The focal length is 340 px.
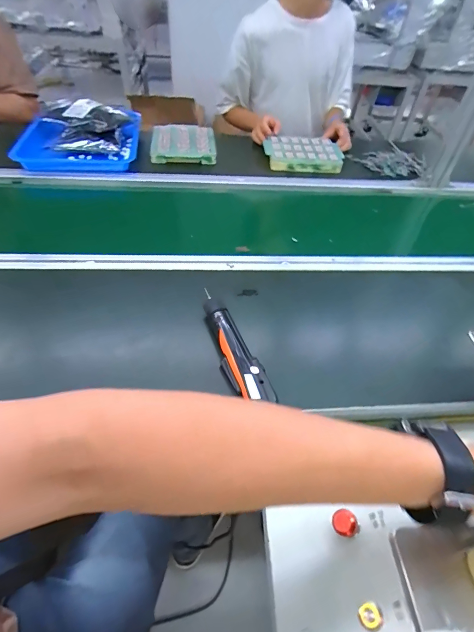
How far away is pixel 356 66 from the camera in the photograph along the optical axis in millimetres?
2323

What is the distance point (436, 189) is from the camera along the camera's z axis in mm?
960

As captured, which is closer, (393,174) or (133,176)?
(133,176)

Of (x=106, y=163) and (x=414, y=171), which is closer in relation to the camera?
(x=106, y=163)

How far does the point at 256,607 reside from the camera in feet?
2.898

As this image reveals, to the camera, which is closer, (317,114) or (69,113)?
(69,113)

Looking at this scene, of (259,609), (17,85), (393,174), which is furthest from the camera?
(17,85)

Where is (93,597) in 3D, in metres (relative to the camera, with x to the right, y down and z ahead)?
(-0.184, 0.362, 0.439)

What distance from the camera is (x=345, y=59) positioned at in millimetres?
1153

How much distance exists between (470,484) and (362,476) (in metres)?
0.060

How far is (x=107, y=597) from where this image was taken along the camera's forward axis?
1.453 ft

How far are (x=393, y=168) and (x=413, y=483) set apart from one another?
105.4 cm

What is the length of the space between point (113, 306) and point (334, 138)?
2.814ft

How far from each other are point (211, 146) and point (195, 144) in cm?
10.2

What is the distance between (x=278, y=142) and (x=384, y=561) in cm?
104.9

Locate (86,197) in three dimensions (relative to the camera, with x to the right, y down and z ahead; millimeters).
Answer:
(-411, -325, 935)

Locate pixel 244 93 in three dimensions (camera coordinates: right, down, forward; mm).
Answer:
(26, -791, 1213)

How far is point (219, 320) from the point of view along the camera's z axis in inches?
20.98

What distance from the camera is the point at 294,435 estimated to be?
0.673 ft

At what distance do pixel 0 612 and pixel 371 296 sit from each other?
1.019 metres

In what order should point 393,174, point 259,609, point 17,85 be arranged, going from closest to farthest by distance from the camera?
point 259,609 → point 393,174 → point 17,85

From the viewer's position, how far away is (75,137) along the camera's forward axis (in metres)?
0.971

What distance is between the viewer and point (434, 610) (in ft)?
0.772
